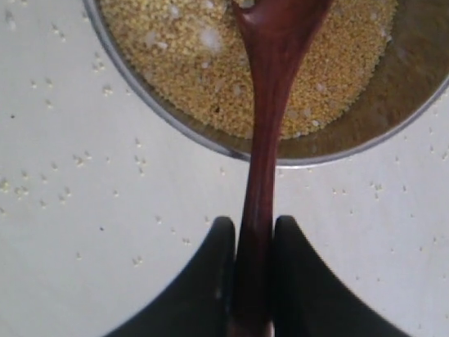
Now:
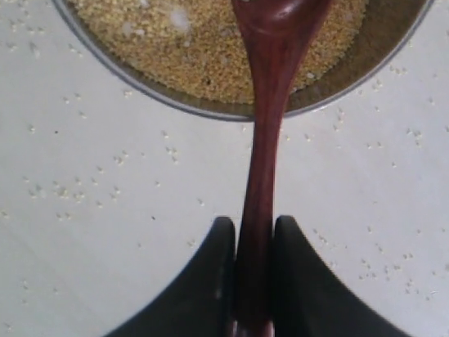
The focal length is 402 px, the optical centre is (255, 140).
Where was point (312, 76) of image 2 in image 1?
[316, 124]
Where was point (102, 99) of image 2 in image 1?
[76, 91]
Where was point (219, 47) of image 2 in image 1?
[235, 75]
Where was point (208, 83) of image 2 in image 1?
[216, 111]
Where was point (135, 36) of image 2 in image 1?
[156, 48]
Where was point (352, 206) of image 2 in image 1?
hidden
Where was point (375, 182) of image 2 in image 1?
[332, 226]
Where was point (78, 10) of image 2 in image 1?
[103, 6]
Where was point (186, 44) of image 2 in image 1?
[204, 66]
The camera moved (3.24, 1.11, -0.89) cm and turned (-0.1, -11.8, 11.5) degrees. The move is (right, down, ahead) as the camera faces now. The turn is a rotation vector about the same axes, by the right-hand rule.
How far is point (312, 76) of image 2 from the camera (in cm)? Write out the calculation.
In image 1: (316, 124)
Lens distortion: small
With the camera's turn undone = (316, 124) rotated by (0.1, 11.8, -11.5) degrees = (399, 101)
Parallax in x = 399 - 312 = 87 px
Pixels from centre = 399 - 255 = 144 px
Depth = (focal length × move right - pixels from centre × move ahead) / parallax = (402 × 3.24 - 144 × (-0.89)) / 87 = (1302.48 - (-128.16)) / 87 = 1430.64 / 87 = 16.4 cm
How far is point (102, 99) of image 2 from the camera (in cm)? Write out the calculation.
In image 1: (76, 91)
Lens distortion: small
With the camera's turn undone = (76, 91) rotated by (0.1, 11.8, -11.5) degrees = (162, 120)
Parallax in x = 162 - 102 = 60 px
Pixels from centre = 162 - 255 = -93 px
Depth = (focal length × move right - pixels from centre × move ahead) / parallax = (402 × 3.24 - (-93) × (-0.89)) / 60 = (1302.48 - 82.77) / 60 = 1219.71 / 60 = 20.3 cm
